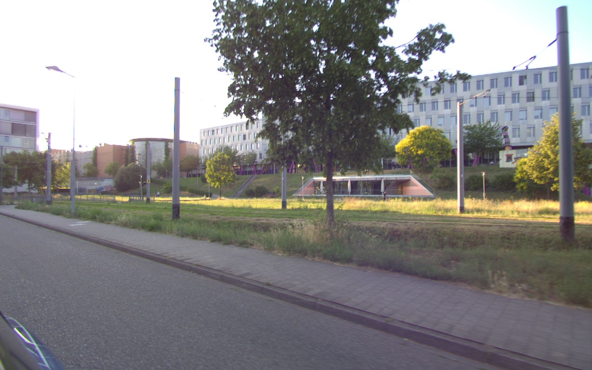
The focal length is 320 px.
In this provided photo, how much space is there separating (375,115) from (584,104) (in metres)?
84.6

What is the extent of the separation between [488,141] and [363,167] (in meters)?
66.7

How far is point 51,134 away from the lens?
28153 millimetres

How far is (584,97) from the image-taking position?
2639 inches

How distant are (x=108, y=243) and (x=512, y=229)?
39.4 feet

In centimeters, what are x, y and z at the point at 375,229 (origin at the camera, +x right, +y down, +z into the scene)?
(259, 141, 1061)

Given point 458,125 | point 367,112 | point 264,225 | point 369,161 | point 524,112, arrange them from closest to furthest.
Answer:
1. point 367,112
2. point 369,161
3. point 264,225
4. point 458,125
5. point 524,112

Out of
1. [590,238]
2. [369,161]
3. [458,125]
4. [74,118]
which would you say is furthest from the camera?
[458,125]

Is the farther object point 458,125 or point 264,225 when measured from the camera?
point 458,125

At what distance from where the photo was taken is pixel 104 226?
1295 cm

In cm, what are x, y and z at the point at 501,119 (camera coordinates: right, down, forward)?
(4557, -1425, 7236)

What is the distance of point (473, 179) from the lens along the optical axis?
52989 millimetres

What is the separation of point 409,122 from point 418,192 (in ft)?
189

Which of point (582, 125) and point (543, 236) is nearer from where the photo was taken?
point (543, 236)

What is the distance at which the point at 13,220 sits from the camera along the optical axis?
57.0 ft

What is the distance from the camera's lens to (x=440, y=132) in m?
63.4

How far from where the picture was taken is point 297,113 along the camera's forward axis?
653 cm

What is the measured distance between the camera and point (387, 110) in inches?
256

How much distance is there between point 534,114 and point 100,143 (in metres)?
80.9

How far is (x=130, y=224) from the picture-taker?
40.5 ft

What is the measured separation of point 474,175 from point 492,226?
157 ft

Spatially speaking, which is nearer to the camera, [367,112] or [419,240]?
[367,112]

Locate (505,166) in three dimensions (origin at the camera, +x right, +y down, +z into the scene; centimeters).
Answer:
(3723, -314, 5800)
